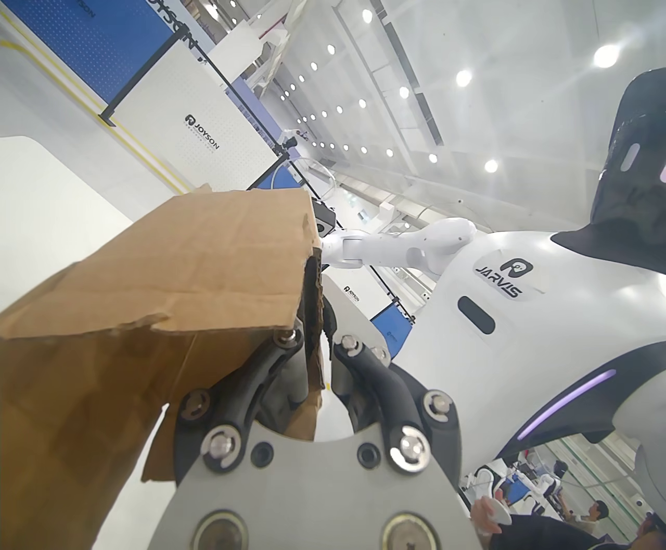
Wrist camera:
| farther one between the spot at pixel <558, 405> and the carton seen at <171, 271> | spot at pixel <558, 405> |
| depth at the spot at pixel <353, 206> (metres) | 6.982 |
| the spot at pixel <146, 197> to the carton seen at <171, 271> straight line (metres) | 2.509 |
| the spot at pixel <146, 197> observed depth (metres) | 2.041 |
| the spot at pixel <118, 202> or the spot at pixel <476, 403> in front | spot at pixel <476, 403> |
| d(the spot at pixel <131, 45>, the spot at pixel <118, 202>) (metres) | 1.573 |
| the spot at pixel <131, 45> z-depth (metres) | 1.978 |
